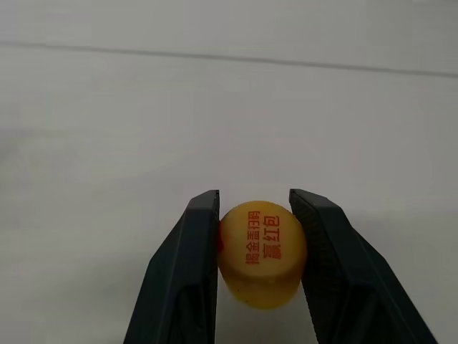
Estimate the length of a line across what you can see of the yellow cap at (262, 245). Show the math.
Actual size ≈ 3.0 cm
Edges: (259, 307), (265, 201)
Apparent size = sqrt((265 - 259)^2 + (307 - 201)^2) = 106 px
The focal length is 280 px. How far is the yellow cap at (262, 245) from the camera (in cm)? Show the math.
Depth = focal length * actual size / apparent size = 280 * 3.0 / 106 = 7.9 cm
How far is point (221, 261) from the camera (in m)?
0.078
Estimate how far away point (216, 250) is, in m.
0.074
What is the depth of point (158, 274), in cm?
6.1
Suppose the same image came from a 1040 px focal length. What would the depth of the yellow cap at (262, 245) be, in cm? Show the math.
Depth = focal length * actual size / apparent size = 1040 * 3.0 / 106 = 29.4 cm
